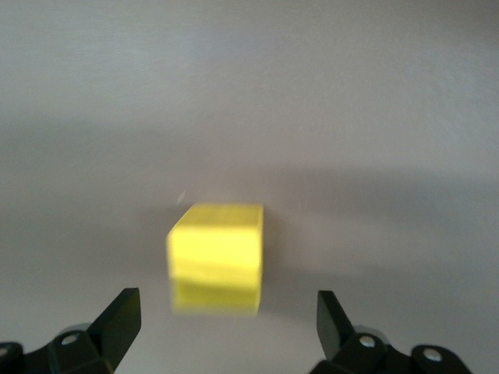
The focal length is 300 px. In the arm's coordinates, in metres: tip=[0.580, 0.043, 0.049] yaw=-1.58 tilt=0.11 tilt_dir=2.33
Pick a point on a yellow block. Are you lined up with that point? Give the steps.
Yellow block: pixel (214, 245)
Going straight down, the gripper lands at: (231, 296)
Error right in the image: about -0.009 m
Error up in the image: about 0.030 m
Image right, in the arm's axes = (cos(yaw), sin(yaw)) = (cos(-1.58), sin(-1.58)) = (-0.009, -1.000)
Image up, in the arm's axes = (-sin(yaw), cos(yaw)) = (1.000, -0.009)
Move = error right * image right + error up * image up = -0.009 * (-0.009, -1.000) + 0.030 * (1.000, -0.009) = (0.030, 0.009) m
New position = tip + move = (0.580, 0.043) + (0.030, 0.009) = (0.610, 0.052) m
Distance to move = sqrt(0.030^2 + 0.009^2) = 0.031 m
Lined up (within 0.02 m)? 0.031 >= 0.02, so no
